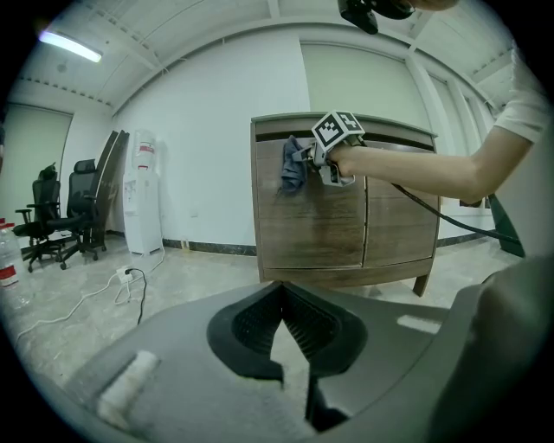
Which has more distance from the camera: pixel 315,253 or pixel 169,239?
pixel 169,239

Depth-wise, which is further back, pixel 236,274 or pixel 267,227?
pixel 236,274

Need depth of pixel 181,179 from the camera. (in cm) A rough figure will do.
103

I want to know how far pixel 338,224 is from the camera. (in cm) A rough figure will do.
40

